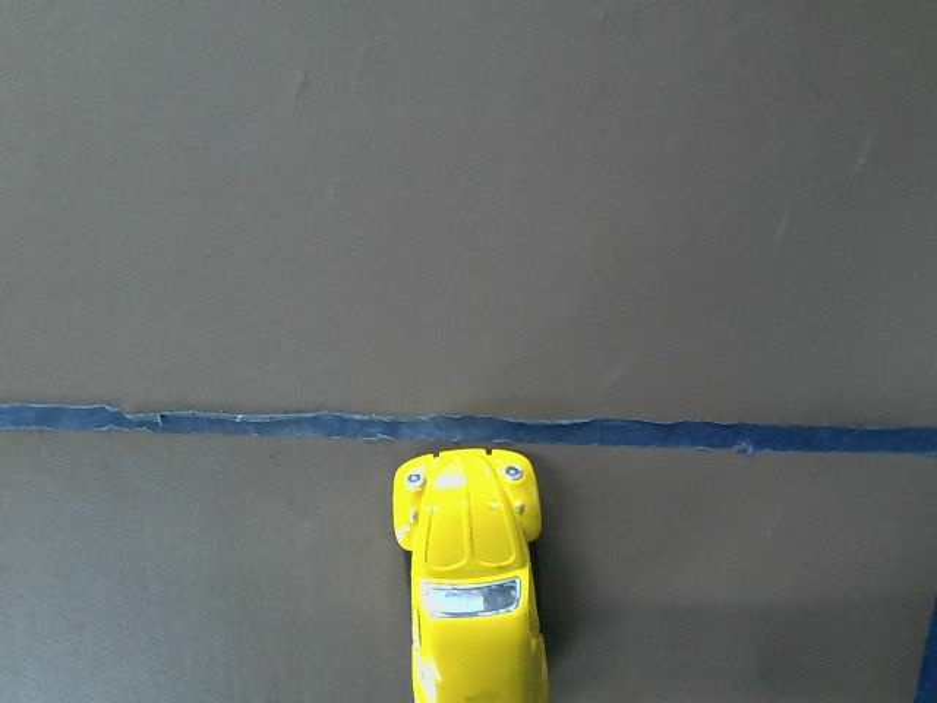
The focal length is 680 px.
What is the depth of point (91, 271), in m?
0.22
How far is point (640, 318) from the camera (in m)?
0.22
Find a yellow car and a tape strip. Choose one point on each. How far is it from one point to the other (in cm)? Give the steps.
Yellow car: at (466, 504), depth: about 21.2 cm
Tape strip: at (747, 438), depth: about 23.5 cm
Offset in the image plane: about 9.8 cm
Depth offset = 23.5 - 21.2 = 2.3 cm
Straight-line distance = sqrt(offset in the image plane^2 + depth offset^2) = sqrt(9.8^2 + 2.3^2) = 10.1 cm
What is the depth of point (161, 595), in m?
0.24
